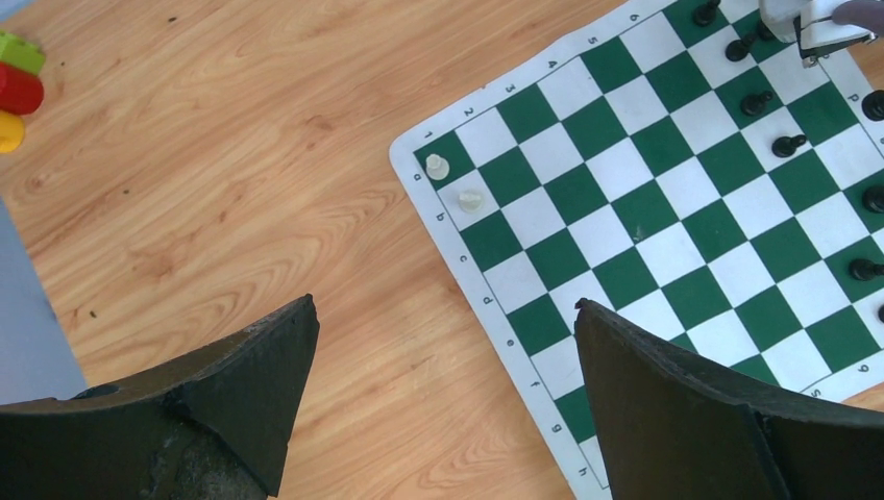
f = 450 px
Is the board at 648,216 located at the right of the gripper, in this picture? Answer yes or no.
yes
Compute the distance between the fingertips and the black pawn at 787,145. No need to be exact.
roughly 32 centimeters
How far is the board at 648,216 in front of your fingers, counting only the direction they point? No need to be exact.
roughly 16 centimeters
